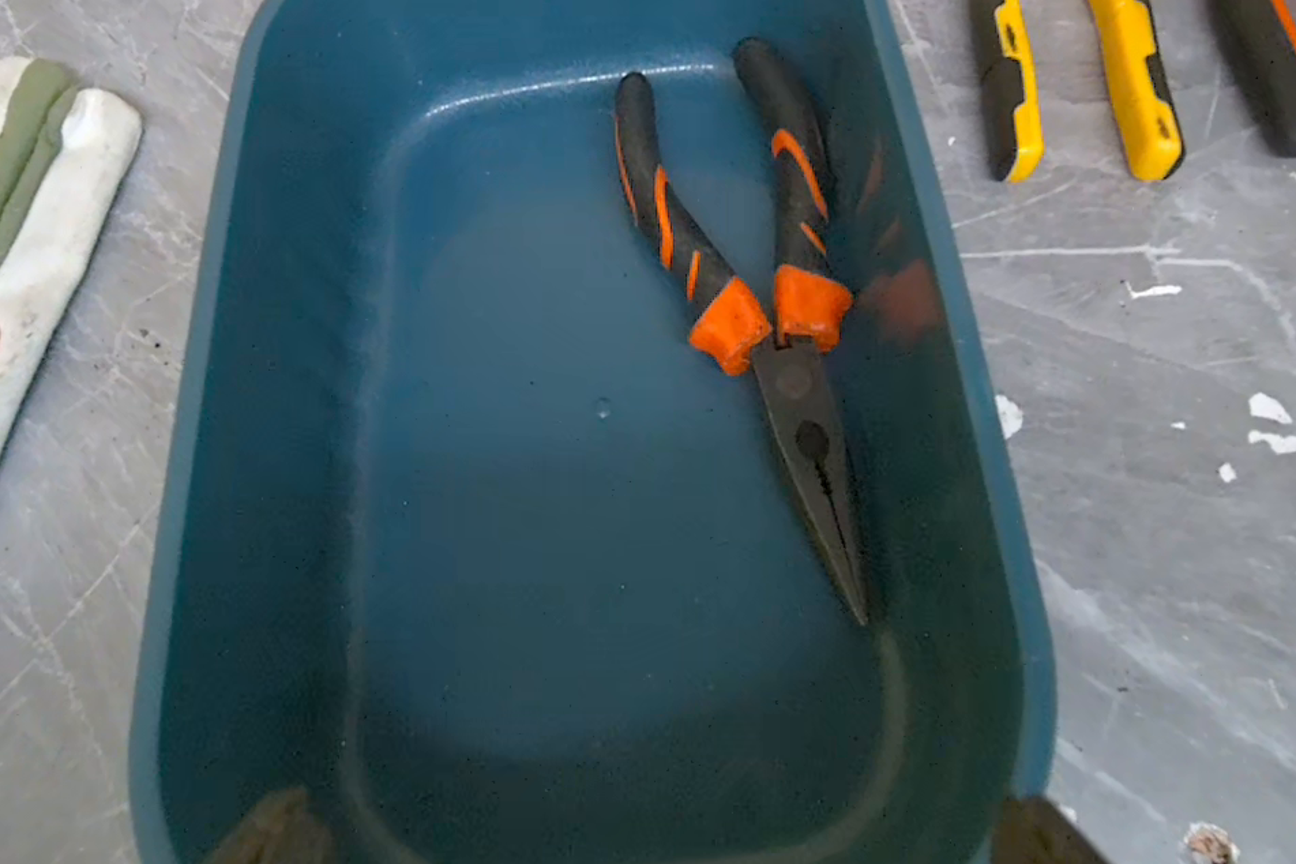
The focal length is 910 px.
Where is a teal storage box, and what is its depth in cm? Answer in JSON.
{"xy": [226, 387], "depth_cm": 20.1}
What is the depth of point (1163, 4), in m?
0.29
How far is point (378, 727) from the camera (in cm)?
22.0
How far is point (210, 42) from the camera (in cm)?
33.1
